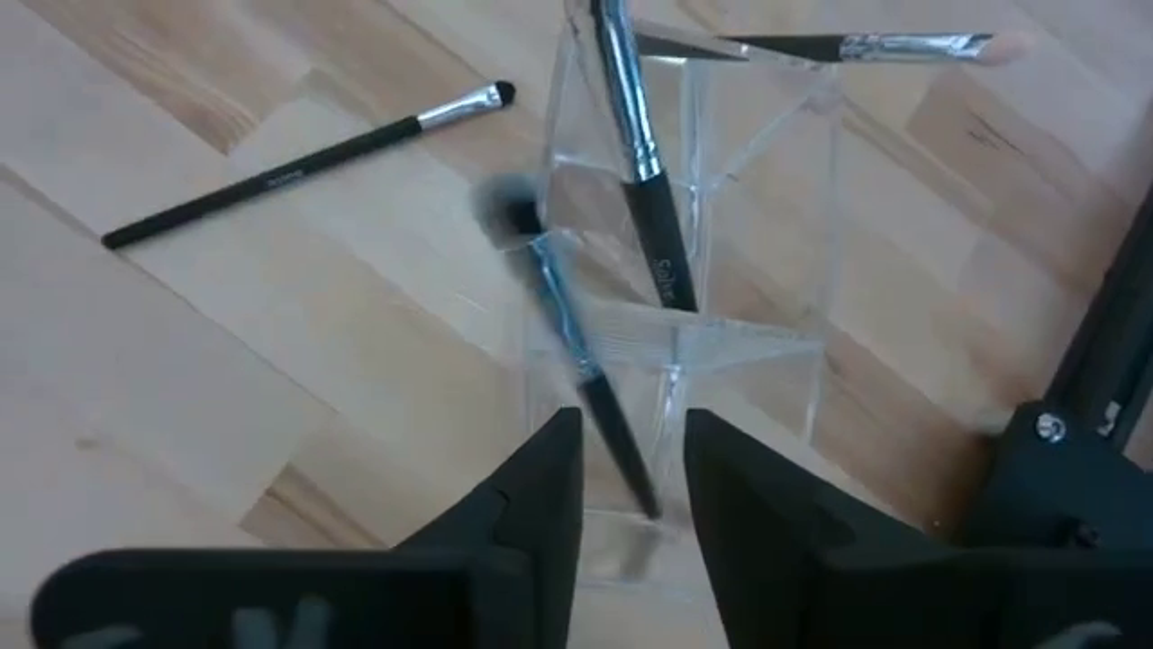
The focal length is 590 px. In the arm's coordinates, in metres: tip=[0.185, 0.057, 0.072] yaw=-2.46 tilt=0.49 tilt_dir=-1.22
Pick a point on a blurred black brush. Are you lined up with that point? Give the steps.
Blurred black brush: at (577, 361)
Going straight down, the gripper lands at: (564, 408)
Gap right in the picture ≈ 0.005 m
Gap up in the picture ≈ 0.015 m
Picture right, in the arm's axes = (cos(yaw), sin(yaw)) = (cos(-2.46), sin(-2.46)) = (-0.777, -0.630)
Picture up, in the arm's axes = (-sin(yaw), cos(yaw)) = (0.630, -0.777)
Move = gap right × picture right + gap up × picture up = 0.005 × (-0.777, -0.630) + 0.015 × (0.630, -0.777) = (0.006, -0.015) m
Goal = tip + move = (0.185, 0.057) + (0.006, -0.015) = (0.191, 0.042) m
Distance to move = √(0.006² + (-0.015)²) = 0.016 m
Lined up (within 0.02 m)? 0.016 < 0.02, so yes
